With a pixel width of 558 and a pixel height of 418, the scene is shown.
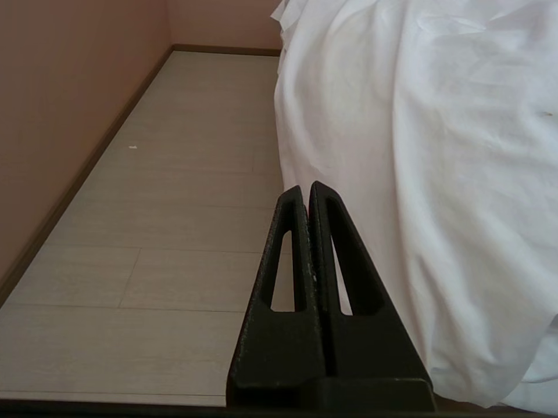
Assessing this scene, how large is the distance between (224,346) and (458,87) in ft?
2.463

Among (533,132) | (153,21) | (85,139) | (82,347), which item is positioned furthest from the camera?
(153,21)

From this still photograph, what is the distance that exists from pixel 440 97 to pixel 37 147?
109.7cm

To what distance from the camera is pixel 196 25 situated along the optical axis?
2452mm

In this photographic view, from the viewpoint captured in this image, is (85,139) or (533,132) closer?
(533,132)

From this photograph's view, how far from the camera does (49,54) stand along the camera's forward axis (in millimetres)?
1067

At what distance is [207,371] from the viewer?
812 mm

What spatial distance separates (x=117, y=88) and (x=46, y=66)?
0.547 m

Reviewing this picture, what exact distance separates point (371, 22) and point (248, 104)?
5.129ft

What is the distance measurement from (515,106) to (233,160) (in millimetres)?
1290

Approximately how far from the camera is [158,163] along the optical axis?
1.453m

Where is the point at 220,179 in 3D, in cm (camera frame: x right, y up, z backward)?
(-21.8, 10.8, -139.0)

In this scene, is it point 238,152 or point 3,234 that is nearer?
point 3,234

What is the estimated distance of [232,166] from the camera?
146.4 cm

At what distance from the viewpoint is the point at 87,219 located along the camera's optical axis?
117.3 centimetres

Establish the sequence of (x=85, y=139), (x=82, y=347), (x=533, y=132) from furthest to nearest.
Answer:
(x=85, y=139) → (x=82, y=347) → (x=533, y=132)

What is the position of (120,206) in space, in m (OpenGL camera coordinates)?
(-0.521, 0.007, -1.231)

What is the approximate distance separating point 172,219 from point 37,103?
1.617ft

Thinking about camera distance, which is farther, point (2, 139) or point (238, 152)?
point (238, 152)

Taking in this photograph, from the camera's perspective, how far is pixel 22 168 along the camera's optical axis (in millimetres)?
977

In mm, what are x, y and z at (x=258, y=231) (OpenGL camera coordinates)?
(-65, -70, -1183)

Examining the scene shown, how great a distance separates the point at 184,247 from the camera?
1108mm

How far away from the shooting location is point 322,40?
44.8cm
